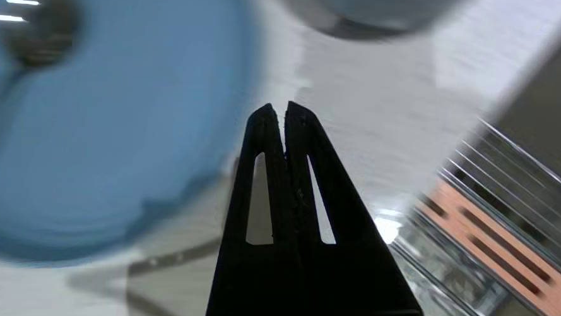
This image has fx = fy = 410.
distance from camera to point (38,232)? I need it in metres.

roughly 0.214 metres

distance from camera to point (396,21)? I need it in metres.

roughly 0.231 metres

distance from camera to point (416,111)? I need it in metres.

roughly 0.223 metres

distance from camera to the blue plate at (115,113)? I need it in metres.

roughly 0.228 metres

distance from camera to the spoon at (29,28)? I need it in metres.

roughly 0.241 metres

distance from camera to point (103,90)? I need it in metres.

roughly 0.232 metres

